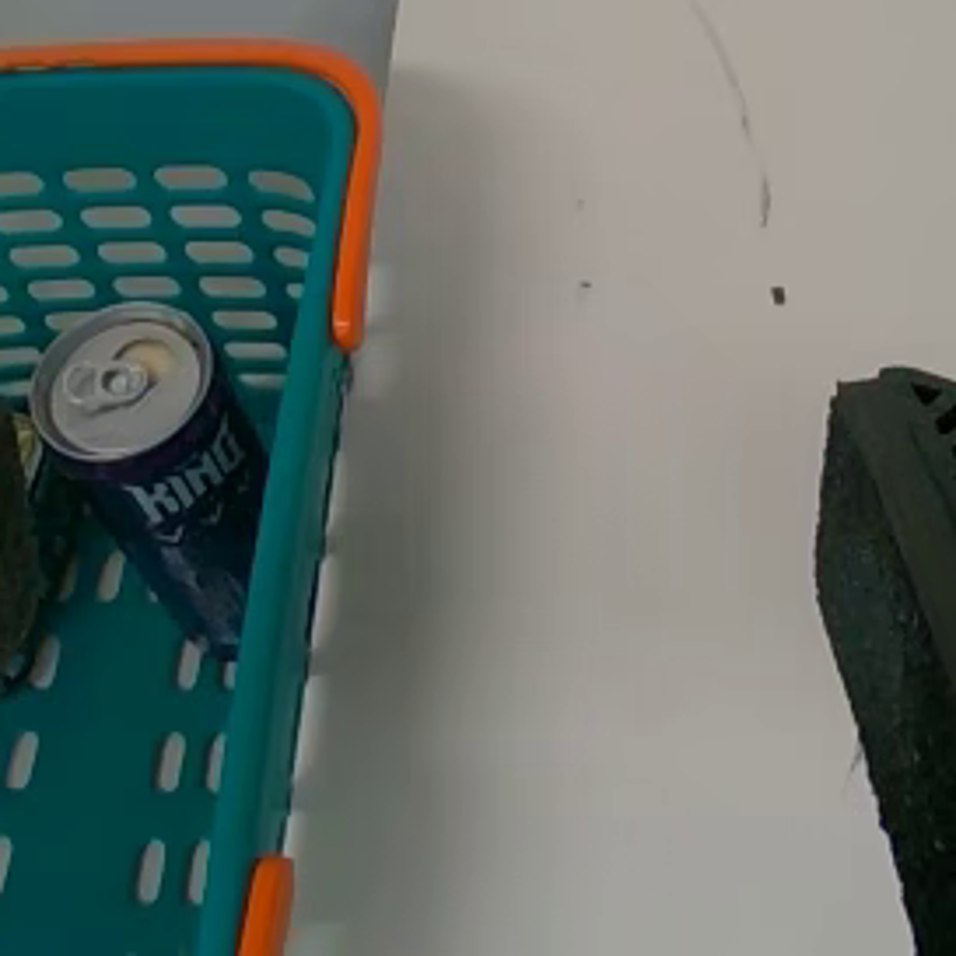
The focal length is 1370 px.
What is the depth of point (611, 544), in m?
0.369
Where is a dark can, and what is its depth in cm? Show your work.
Location: (138, 414)
Endpoints: (107, 522), (246, 421)
Size in pixels = √((246 − 107)² + (522 − 421)²) = 172 px
Actual size ≈ 5.1 cm
Depth = focal length × actual size ÷ size in pixels = 1370 × 5.1 ÷ 172 = 40.6 cm
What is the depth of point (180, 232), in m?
0.493
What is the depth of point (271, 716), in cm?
28.7
